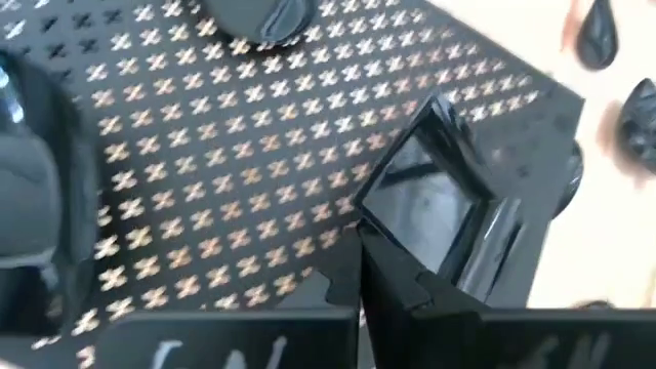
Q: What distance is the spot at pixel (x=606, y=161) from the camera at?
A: About 0.351 meters.
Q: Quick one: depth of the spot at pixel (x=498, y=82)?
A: It's about 0.169 meters away.
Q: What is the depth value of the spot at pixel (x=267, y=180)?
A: 0.135 meters, roughly.
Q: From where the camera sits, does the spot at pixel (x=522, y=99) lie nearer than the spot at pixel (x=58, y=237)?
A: no
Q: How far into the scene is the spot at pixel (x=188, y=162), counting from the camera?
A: Roughly 0.130 meters from the viewpoint.
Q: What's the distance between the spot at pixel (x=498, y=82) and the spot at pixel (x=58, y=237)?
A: Estimated: 0.197 meters.
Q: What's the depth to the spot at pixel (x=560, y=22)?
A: The camera is 0.374 meters from the spot at pixel (x=560, y=22).
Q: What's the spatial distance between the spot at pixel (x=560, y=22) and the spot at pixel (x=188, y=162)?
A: Around 0.439 meters, point to point.
